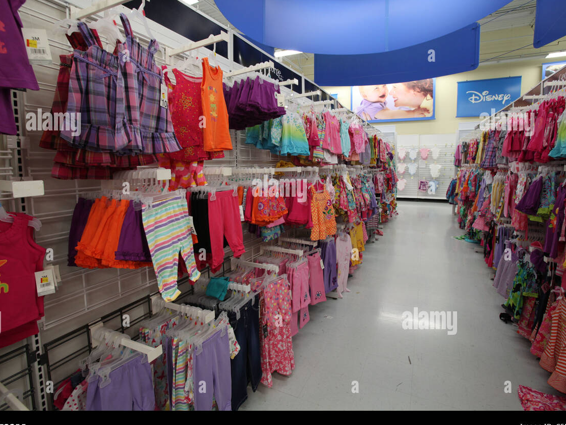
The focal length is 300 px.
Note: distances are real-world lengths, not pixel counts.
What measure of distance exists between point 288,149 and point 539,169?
278 centimetres

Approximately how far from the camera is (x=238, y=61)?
3.29 meters

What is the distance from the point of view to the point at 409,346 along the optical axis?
325cm

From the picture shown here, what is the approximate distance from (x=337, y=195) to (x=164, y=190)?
300 cm

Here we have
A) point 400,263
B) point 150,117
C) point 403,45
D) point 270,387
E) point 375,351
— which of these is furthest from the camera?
point 400,263

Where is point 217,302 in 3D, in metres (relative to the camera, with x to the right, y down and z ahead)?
(-0.52, 0.71, 2.38)

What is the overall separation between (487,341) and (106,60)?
4.22m

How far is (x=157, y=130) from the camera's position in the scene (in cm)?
168

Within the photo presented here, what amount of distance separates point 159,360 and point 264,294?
981 millimetres

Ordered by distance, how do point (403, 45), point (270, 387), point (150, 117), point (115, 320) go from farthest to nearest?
point (403, 45) → point (270, 387) → point (115, 320) → point (150, 117)

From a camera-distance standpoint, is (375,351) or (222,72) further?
(375,351)

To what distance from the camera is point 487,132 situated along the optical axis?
20.1 feet

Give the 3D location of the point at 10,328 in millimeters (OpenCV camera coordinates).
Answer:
(-1105, 472, 1213)

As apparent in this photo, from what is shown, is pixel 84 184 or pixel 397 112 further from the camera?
pixel 397 112

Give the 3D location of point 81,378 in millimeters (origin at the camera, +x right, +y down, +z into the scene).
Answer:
(-1118, 920, 1659)

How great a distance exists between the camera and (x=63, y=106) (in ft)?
4.67

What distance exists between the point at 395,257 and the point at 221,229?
5.15 metres

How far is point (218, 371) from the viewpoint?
79.1 inches

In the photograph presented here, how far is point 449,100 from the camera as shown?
45.4ft

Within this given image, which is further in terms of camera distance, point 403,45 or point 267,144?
point 403,45

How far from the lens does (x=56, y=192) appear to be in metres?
1.71
